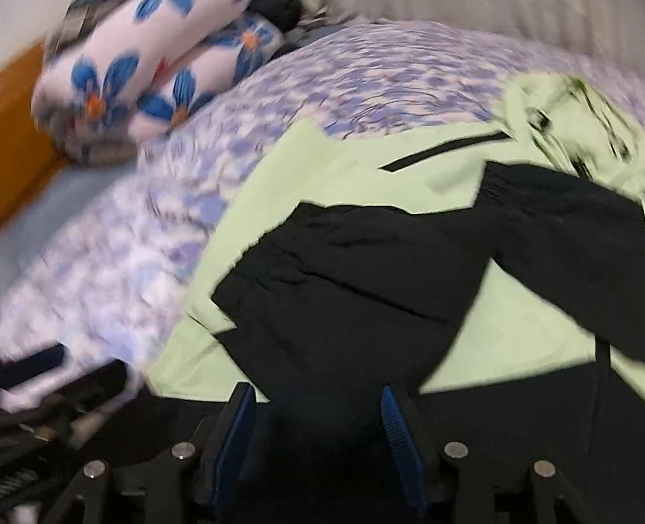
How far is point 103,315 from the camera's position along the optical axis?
0.261m

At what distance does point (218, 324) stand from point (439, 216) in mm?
179

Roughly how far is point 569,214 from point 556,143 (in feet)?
0.422

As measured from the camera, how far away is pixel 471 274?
188 mm

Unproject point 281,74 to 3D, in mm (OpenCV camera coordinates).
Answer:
(-93, -454, 652)

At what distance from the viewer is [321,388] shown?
153 millimetres

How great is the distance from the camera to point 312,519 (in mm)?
117

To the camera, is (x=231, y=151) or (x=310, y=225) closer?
(x=310, y=225)

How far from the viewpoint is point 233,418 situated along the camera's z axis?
86mm

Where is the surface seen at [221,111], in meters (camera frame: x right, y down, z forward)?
(-0.209, -0.326, 0.591)

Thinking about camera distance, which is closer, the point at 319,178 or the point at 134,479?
the point at 134,479

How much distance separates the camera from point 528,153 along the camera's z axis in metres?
0.277

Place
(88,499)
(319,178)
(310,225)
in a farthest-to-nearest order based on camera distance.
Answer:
(319,178)
(310,225)
(88,499)

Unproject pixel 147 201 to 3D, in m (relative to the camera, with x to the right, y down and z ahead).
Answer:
(-0.259, -0.099, 0.413)

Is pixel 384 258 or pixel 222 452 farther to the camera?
pixel 384 258

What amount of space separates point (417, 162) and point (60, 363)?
0.348 metres

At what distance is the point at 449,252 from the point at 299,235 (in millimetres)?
103

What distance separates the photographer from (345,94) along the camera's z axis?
504 mm

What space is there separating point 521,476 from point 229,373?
0.576ft

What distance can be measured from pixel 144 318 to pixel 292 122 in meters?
0.369

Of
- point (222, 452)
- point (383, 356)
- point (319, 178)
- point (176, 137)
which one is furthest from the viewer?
point (176, 137)

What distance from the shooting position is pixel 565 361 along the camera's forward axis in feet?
0.480

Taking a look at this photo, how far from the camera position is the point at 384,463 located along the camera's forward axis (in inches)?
5.13
